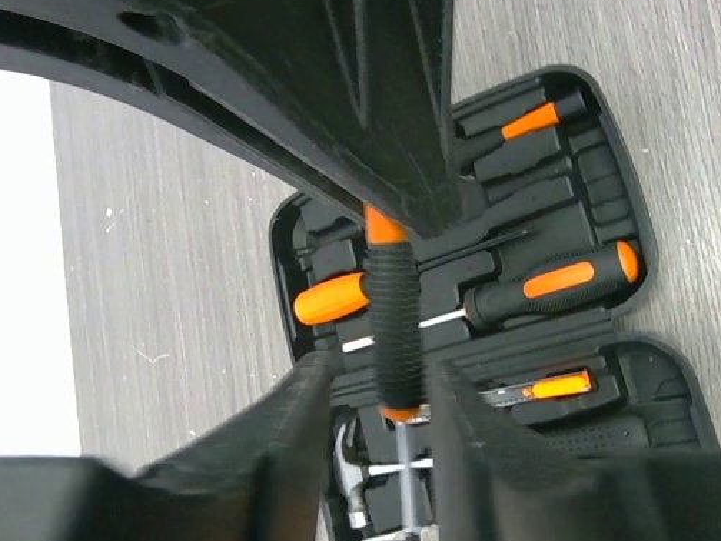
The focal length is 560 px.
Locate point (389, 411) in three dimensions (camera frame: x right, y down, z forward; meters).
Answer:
(0.008, 0.036, 0.142)

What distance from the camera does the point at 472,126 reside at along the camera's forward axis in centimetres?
34.1

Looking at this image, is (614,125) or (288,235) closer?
(614,125)

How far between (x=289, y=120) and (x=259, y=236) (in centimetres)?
38.5

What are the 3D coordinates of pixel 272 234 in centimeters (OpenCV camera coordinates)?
(-6.5, -2.7, 42.6)

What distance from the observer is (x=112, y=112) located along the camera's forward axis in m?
0.62

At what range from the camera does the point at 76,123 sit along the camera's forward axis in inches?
26.30

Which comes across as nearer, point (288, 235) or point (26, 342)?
point (288, 235)

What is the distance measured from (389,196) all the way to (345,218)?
0.906 feet

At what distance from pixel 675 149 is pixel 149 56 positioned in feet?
0.94

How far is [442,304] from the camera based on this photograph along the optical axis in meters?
0.35

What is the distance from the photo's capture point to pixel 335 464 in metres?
0.39

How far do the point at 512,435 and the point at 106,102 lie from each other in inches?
25.72

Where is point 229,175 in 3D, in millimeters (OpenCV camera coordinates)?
(-115, -84, 508)

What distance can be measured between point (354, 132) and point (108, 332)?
58.0cm

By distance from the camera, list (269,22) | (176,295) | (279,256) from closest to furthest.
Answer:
(269,22) → (279,256) → (176,295)

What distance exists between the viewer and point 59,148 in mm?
691

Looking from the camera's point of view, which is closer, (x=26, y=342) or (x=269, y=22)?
(x=269, y=22)

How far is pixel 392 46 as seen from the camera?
0.12 metres

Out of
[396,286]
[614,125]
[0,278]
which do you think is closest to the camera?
[396,286]

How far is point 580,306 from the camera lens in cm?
29.9

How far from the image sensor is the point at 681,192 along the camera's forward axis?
293 millimetres

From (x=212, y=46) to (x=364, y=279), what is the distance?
0.968 feet
